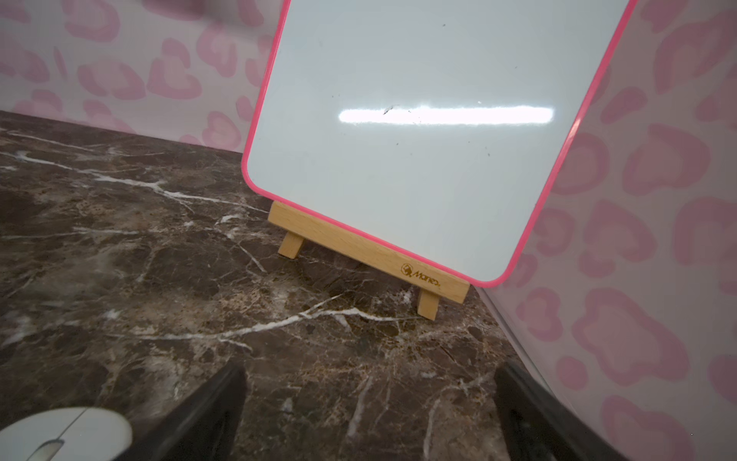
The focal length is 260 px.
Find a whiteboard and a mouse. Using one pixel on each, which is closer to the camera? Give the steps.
Whiteboard: at (420, 104), depth ≈ 23.2 cm
Mouse: at (80, 433), depth ≈ 12.4 cm
Compare the depths: 12.4 < 23.2
Closer: mouse
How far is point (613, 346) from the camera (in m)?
0.272
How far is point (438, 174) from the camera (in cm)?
23.7
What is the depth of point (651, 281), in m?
0.251
